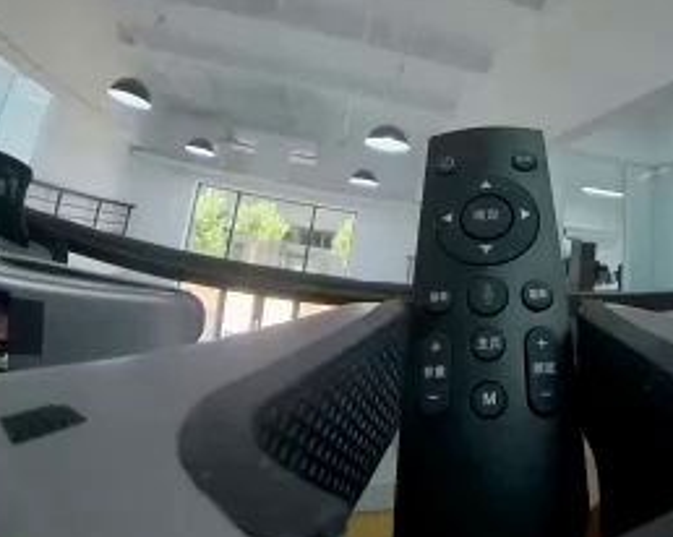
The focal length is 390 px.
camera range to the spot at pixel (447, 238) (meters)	0.13
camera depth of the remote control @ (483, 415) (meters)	0.12
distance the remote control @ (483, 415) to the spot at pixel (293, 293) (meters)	1.00
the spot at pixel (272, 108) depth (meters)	6.32
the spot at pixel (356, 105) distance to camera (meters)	5.82
